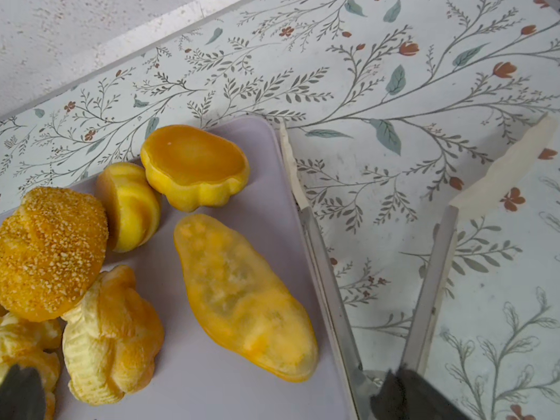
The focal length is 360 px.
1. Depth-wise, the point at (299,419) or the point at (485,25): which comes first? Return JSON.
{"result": "point at (299,419)"}
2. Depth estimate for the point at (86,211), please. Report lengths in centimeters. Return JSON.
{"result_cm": 24.5}
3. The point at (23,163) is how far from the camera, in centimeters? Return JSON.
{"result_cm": 41.6}
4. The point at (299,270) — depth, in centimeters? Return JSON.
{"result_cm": 27.8}
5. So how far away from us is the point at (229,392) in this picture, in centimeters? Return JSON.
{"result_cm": 25.3}
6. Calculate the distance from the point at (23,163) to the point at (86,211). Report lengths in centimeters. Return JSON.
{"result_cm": 26.4}
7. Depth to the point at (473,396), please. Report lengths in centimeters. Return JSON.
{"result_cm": 23.0}
